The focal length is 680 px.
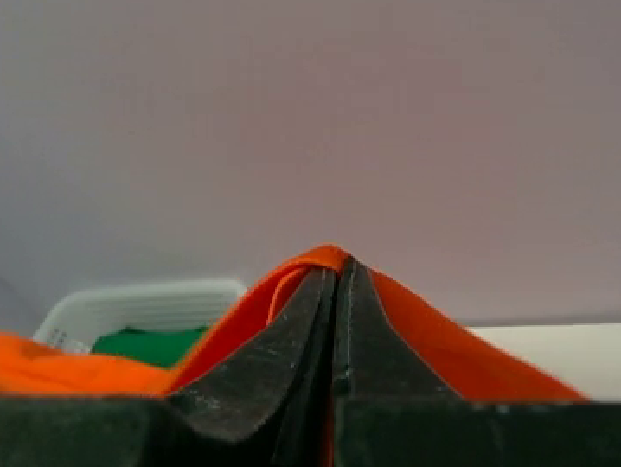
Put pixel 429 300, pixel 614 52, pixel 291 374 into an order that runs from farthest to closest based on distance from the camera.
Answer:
pixel 429 300
pixel 614 52
pixel 291 374

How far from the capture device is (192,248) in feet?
2.778

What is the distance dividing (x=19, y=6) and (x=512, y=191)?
1.552 ft

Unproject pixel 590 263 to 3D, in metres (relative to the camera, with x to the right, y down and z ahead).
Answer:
(0.282, 0.031, 0.668)

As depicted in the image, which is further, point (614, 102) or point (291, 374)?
point (614, 102)

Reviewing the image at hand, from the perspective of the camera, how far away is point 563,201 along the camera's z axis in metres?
0.610

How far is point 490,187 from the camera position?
0.624 meters

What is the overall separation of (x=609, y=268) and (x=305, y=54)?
37.1 cm

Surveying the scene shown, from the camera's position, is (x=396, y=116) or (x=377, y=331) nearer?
(x=377, y=331)

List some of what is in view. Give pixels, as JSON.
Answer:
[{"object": "cloth", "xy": [473, 345]}, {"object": "white mesh basket", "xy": [127, 301]}]

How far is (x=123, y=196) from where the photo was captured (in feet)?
2.626

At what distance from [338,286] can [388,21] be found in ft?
1.393

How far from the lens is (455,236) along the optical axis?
692 mm

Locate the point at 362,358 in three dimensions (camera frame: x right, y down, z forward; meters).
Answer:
(0.007, 0.017, 0.092)

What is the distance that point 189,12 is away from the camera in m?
0.562

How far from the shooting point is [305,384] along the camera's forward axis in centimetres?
8.8

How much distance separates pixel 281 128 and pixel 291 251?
19.6 centimetres

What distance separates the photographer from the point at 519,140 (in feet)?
1.868
